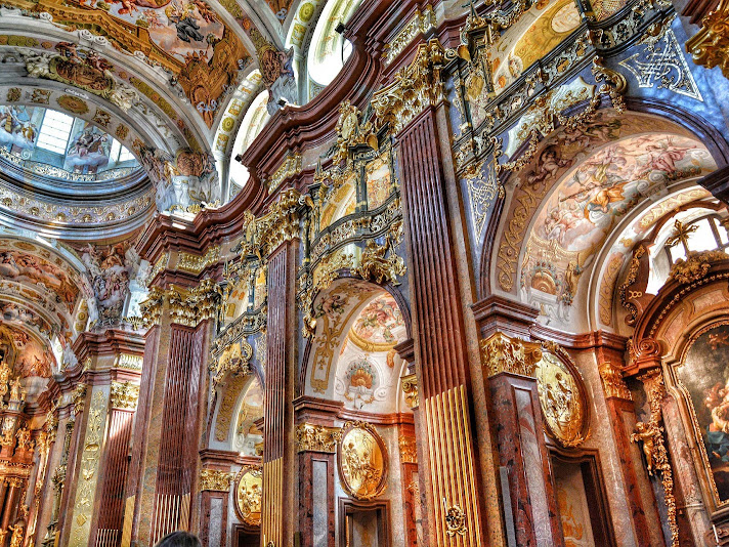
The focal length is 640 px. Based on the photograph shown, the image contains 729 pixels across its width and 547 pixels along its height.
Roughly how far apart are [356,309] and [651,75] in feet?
18.1

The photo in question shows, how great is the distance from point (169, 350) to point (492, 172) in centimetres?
884

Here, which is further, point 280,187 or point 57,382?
point 57,382

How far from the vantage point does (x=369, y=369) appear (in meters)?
10.7

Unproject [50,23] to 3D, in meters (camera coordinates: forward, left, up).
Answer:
(13.84, 6.83, 5.45)

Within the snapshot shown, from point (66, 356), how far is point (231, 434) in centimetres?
1348

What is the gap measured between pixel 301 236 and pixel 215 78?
236 inches

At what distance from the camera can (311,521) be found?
8786 mm

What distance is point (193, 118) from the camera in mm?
15379

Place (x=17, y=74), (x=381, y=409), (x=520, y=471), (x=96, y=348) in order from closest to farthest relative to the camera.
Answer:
1. (x=520, y=471)
2. (x=381, y=409)
3. (x=17, y=74)
4. (x=96, y=348)

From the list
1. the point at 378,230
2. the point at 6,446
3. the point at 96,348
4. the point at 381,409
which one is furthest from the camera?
the point at 6,446

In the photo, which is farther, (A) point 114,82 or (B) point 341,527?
(A) point 114,82

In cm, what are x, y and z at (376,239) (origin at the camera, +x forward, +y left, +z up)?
(877, -16, 47)

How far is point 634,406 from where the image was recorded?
776cm

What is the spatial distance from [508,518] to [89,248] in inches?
722

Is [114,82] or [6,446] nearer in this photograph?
[114,82]

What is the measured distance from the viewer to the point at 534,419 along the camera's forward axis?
20.1 feet

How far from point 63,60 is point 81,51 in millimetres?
505

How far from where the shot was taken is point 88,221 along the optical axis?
20691 millimetres

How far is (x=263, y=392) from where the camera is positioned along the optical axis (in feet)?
34.4

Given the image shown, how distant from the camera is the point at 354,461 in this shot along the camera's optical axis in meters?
9.94

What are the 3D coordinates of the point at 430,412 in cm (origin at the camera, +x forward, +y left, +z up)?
(662, -68, -144)

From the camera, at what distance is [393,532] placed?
10010 millimetres
